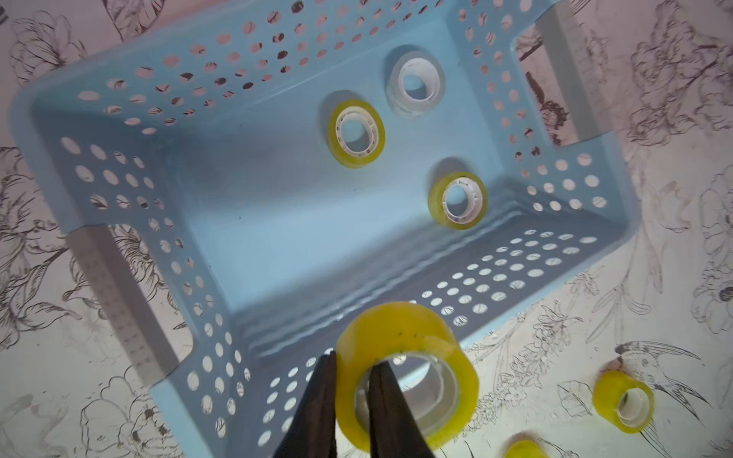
What is the distance between the camera and the point at (491, 28)? No need to be exact.
Answer: Roughly 18 centimeters
which of the point at (405, 335) and the point at (448, 260) does the camera see from farther away
Answer: The point at (448, 260)
distance from camera to the point at (144, 267)? No need to be exact.
Answer: Roughly 20 centimeters
The point at (432, 55) is how far from the camera? No need to be exact.
Answer: Roughly 21 centimeters
please estimate depth for the point at (520, 178)
No need to be exact.
Answer: Roughly 22 centimeters
What depth would a depth sensor at the camera report for the point at (483, 210)? No need to be exact.
Answer: Roughly 21 centimeters
